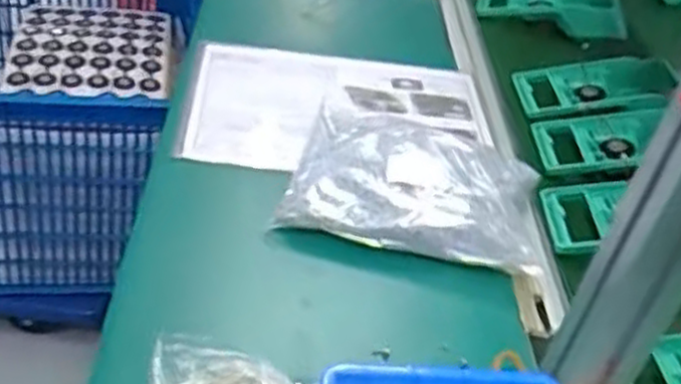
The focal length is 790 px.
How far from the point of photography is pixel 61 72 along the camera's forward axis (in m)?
1.185

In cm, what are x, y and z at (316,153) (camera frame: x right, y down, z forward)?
(-2.1, -3.4, 69.8)

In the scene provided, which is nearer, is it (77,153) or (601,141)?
(601,141)

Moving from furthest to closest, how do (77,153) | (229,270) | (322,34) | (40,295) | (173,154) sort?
(40,295) → (77,153) → (322,34) → (173,154) → (229,270)

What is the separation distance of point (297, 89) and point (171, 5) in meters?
0.812

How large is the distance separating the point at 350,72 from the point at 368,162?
20.3cm

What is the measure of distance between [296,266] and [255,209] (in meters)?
0.058

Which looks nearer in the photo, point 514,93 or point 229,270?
point 229,270

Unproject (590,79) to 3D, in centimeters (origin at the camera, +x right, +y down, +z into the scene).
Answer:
(28.4, -12.8, 90.7)

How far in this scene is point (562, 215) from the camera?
28.47 inches

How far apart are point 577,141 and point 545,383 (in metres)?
0.367

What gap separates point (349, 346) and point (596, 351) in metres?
0.171

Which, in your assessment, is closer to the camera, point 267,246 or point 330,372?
point 330,372

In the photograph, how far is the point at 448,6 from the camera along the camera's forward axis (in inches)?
40.25

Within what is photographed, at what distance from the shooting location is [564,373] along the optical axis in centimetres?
51.4

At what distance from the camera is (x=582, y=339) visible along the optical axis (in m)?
0.502

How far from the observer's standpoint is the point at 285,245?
0.630 m

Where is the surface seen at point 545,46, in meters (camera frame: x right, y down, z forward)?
(0.260, -0.184, 1.005)

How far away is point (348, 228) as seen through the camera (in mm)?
628

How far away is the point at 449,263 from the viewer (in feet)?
2.051

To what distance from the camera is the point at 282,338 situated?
0.579 meters

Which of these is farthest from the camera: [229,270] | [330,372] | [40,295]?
[40,295]

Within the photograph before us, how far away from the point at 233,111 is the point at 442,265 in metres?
0.262
